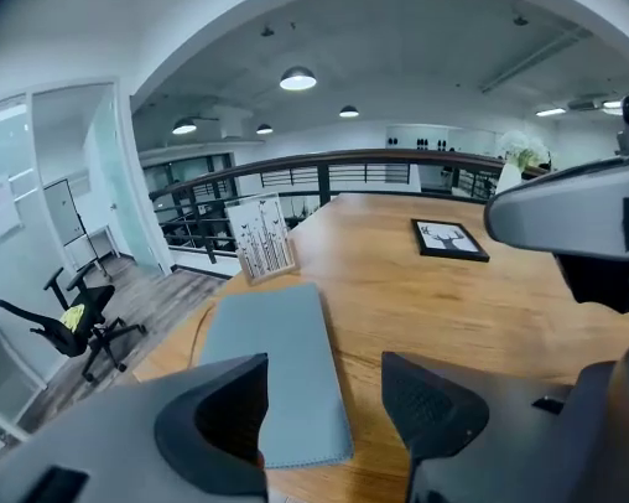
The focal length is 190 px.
camera depth of the point at column 273, row 222 (cm): 33
line length the point at column 273, row 162 to the point at column 273, row 222 (cm): 100
the point at column 273, row 162 z distance from camera (cm): 116
shallower of the point at column 232, row 310 and the point at column 378, row 376: point at column 378, row 376
which farther the point at column 369, row 141 vs the point at column 325, row 301: point at column 369, row 141
range to the point at column 245, row 122 (cm): 539
